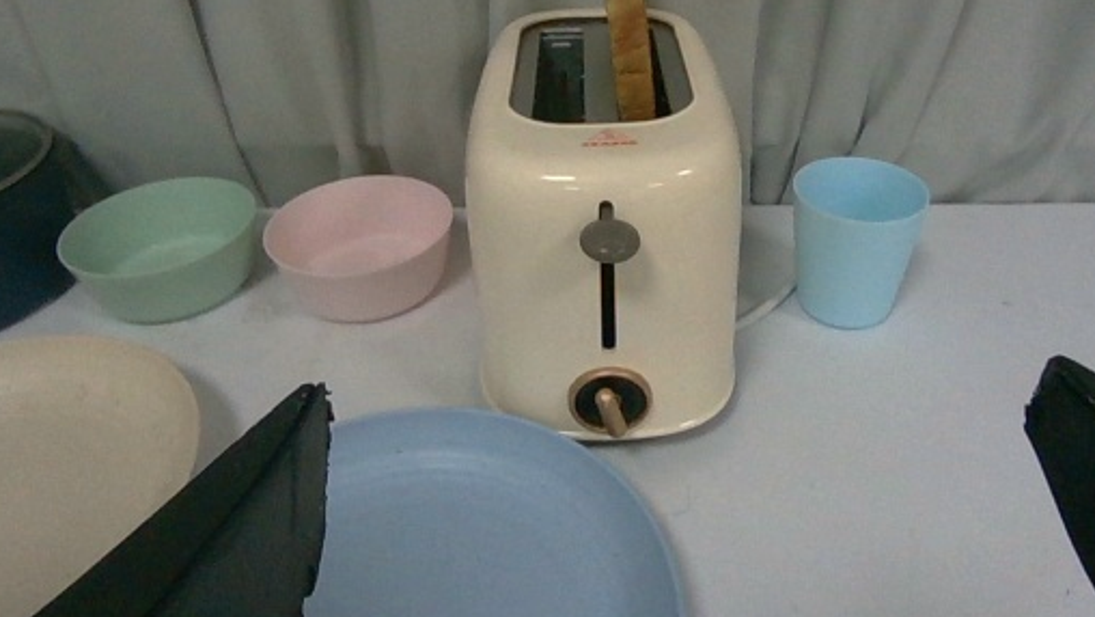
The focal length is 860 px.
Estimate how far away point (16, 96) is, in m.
0.57
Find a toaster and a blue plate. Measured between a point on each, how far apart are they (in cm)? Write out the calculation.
Toaster: pixel (606, 218), depth ≈ 34.5 cm
Blue plate: pixel (496, 568), depth ≈ 36.6 cm
Gap across the image ≈ 15.7 cm
Depth gap = 36.6 - 34.5 = 2.1 cm
Total distance = sqrt(gap across the image^2 + depth gap^2) = sqrt(15.7^2 + 2.1^2) = 15.8 cm
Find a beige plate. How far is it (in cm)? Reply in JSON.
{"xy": [37, 449], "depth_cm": 42.5}
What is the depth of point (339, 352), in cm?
49.5
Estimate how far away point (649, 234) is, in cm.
36.0
